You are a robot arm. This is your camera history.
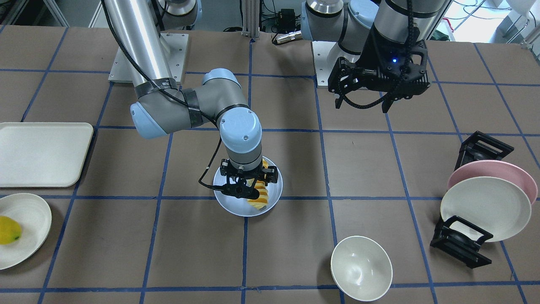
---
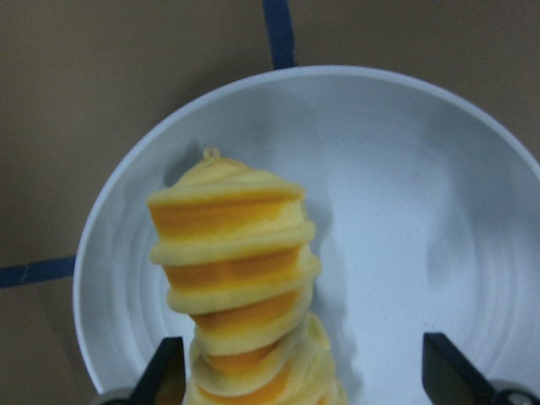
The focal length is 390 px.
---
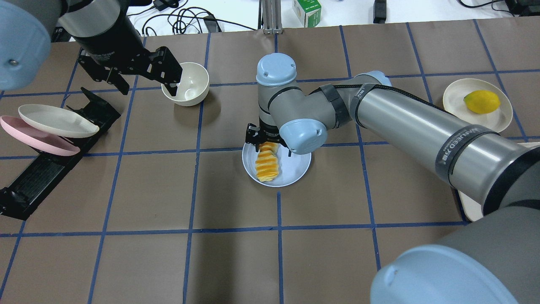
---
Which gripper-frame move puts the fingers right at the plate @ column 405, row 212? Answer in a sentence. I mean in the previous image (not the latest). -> The fingertips need to go 1.8 in to the right, 2.1 in up and 0.5 in forward.
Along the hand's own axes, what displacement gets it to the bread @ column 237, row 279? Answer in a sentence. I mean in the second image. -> Head 0.9 in to the left, 1.5 in up and 1.2 in back.
